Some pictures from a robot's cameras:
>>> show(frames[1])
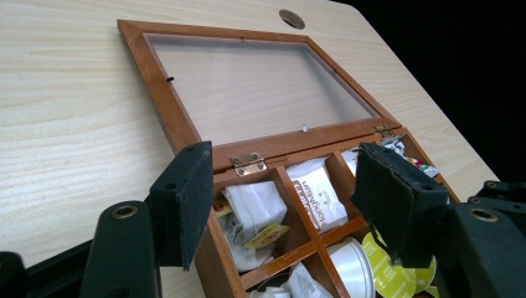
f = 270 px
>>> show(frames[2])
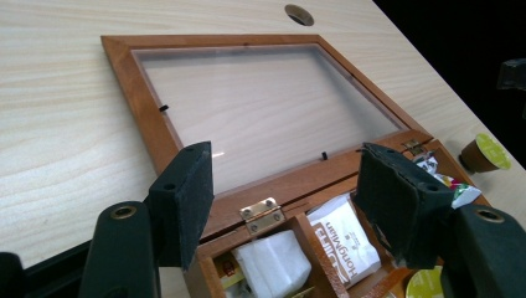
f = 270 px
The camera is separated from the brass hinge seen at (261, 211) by 15.7 cm.
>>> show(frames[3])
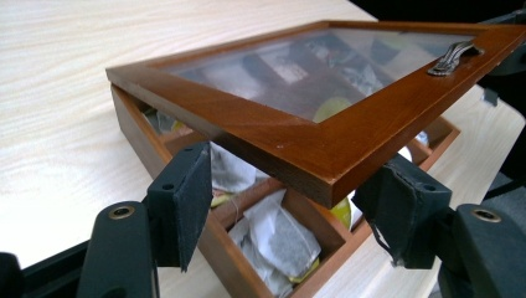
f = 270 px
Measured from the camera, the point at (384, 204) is 8.3 cm away.
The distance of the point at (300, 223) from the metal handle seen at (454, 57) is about 12.9 cm.
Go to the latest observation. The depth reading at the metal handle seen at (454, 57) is 14.0 cm.
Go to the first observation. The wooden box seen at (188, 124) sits 19.7 cm from the camera.
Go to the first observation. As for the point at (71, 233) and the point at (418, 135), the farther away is the point at (418, 135).
